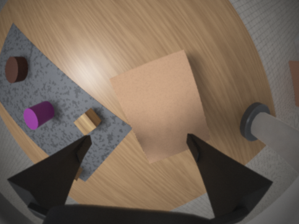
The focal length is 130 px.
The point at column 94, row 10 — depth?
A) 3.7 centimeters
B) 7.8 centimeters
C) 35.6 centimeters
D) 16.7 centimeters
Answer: D) 16.7 centimeters
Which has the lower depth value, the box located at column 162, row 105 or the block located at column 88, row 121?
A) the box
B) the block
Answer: A) the box
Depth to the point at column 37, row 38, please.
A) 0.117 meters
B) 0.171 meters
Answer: B) 0.171 meters
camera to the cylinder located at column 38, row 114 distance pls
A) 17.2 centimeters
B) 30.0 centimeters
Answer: A) 17.2 centimeters
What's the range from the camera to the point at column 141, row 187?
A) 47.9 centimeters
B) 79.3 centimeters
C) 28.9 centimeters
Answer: C) 28.9 centimeters
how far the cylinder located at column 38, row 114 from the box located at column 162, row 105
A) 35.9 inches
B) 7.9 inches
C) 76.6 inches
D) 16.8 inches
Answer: B) 7.9 inches
